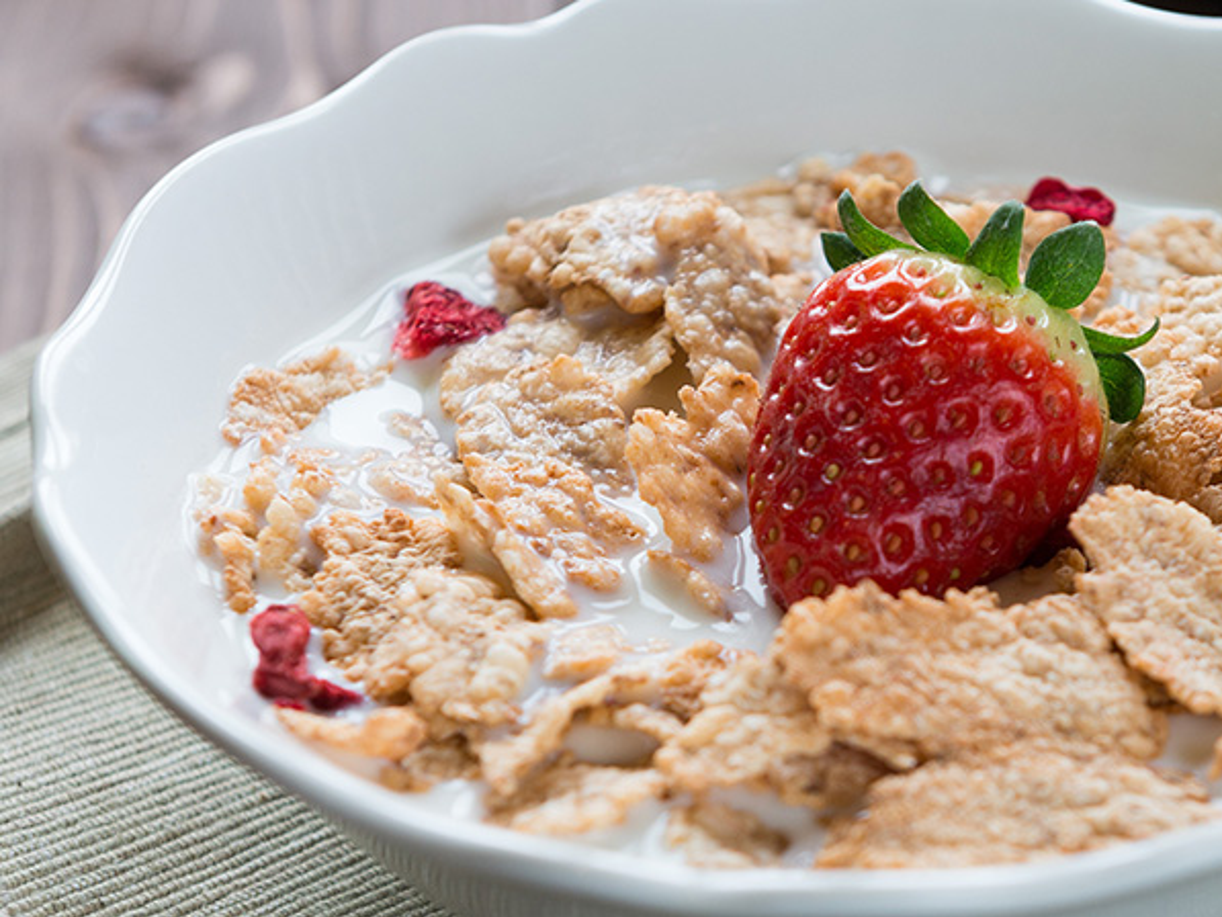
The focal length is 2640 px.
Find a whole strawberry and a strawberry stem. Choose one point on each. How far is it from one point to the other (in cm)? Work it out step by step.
Whole strawberry: at (932, 406), depth ≈ 24.6 cm
Strawberry stem: at (999, 260), depth ≈ 25.2 cm
Difference across the image ≈ 1.5 cm
Depth difference = 25.2 - 24.6 = 0.6 cm
Distance = √(difference across the image² + depth difference²) = √(1.5² + 0.6²) = 1.6 cm
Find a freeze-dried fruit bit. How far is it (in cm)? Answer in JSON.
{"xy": [291, 664], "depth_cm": 24.8}
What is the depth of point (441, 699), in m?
0.24
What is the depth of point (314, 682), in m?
0.24
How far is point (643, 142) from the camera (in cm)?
33.6
